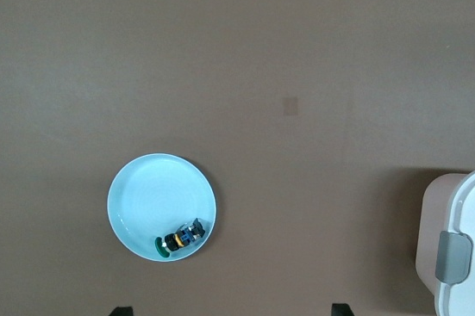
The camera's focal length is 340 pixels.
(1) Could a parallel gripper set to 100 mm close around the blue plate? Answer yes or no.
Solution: No
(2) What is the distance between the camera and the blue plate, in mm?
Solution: 575 mm
